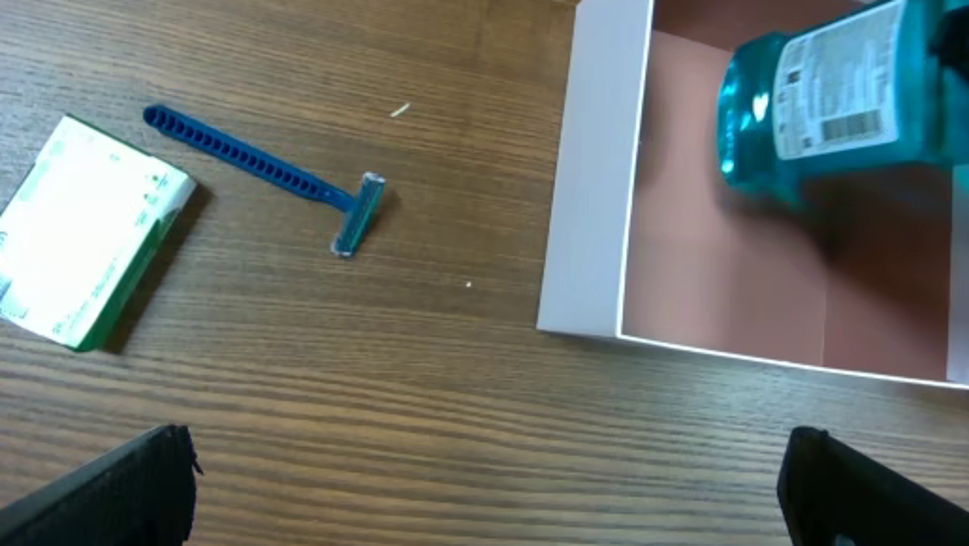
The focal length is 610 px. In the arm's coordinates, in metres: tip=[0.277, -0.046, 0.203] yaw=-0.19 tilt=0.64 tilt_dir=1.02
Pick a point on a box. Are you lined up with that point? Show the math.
Box: pixel (57, 266)
Going straight down, the gripper lands at: (374, 363)
Gap right in the image ≈ -0.133 m
Gap up in the image ≈ 0.042 m
Image right, in the arm's axes = (cos(yaw), sin(yaw)) = (cos(-0.19), sin(-0.19)) = (0.982, -0.189)
Image up, in the arm's axes = (-sin(yaw), cos(yaw)) = (0.189, 0.982)
Move = gap right × image right + gap up × image up = -0.133 × (0.982, -0.189) + 0.042 × (0.189, 0.982) = (-0.123, 0.066) m
Goal = tip + move = (0.277, -0.046) + (-0.123, 0.066) = (0.154, 0.020) m
Distance to move = √((-0.123)² + 0.066²) = 0.140 m
Lined up (within 0.02 m)? 0.140 ≥ 0.02, so no
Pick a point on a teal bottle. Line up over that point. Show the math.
Teal bottle: pixel (841, 100)
Going straight down, the gripper lands at: (374, 363)
Gap right in the image ≈ 0.173 m
Gap up in the image ≈ 0.111 m
Image right, in the arm's axes = (cos(yaw), sin(yaw)) = (cos(-0.19), sin(-0.19)) = (0.982, -0.189)
Image up, in the arm's axes = (-sin(yaw), cos(yaw)) = (0.189, 0.982)
Move = gap right × image right + gap up × image up = 0.173 × (0.982, -0.189) + 0.111 × (0.189, 0.982) = (0.191, 0.076) m
Goal = tip + move = (0.277, -0.046) + (0.191, 0.076) = (0.468, 0.030) m
Distance to move = √(0.191² + 0.076²) = 0.206 m
Lined up to begin with (within 0.02 m)? 0.206 ≥ 0.02, so no
